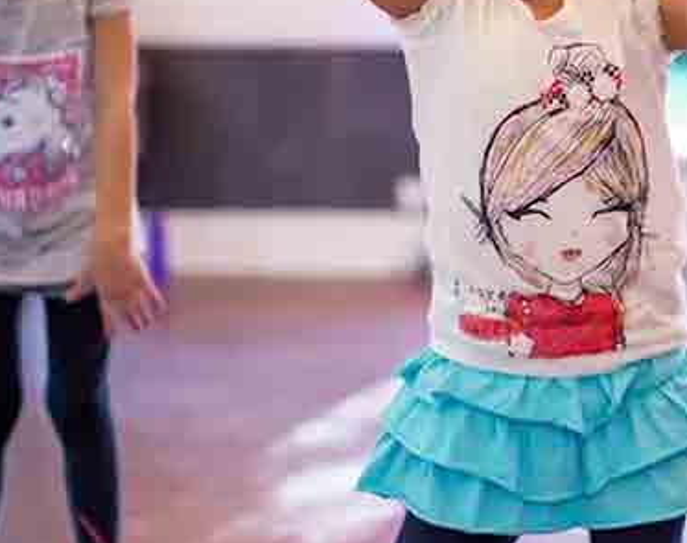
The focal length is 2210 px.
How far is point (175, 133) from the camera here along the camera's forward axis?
24.3 ft

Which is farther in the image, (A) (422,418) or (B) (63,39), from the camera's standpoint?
(B) (63,39)

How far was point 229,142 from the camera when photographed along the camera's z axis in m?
7.46

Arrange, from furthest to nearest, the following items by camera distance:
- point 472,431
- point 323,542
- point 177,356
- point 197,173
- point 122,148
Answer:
point 197,173
point 177,356
point 323,542
point 122,148
point 472,431

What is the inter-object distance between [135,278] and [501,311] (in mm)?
736

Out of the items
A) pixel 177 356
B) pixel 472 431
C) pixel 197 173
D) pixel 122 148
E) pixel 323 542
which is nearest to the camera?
pixel 472 431

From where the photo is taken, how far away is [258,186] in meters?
7.46

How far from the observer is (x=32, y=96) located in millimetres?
2718

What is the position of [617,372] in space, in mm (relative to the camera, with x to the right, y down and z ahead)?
(253, 94, 2039)

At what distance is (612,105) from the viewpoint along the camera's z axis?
6.70ft

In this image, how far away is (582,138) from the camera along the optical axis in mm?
2024

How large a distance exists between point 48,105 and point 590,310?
3.10 feet

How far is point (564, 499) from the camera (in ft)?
6.60

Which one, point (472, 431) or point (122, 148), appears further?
point (122, 148)

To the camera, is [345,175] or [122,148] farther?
[345,175]

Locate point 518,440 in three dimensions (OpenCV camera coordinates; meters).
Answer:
(0.16, 0.15, 2.02)

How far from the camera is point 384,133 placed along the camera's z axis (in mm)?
7435

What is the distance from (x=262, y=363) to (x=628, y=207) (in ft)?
11.5

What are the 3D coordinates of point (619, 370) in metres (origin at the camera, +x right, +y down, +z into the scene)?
(0.26, 0.09, 2.04)

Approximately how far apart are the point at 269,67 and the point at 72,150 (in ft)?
15.4

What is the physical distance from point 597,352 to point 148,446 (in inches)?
97.5

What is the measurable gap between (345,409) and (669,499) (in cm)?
286

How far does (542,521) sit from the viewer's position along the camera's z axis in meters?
2.02
